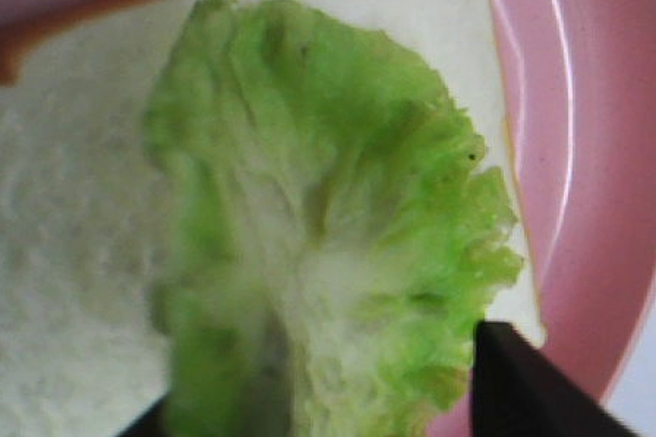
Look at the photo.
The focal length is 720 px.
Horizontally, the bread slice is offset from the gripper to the left.
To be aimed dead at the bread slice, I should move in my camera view up.
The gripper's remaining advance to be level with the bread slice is 0.3 inches.
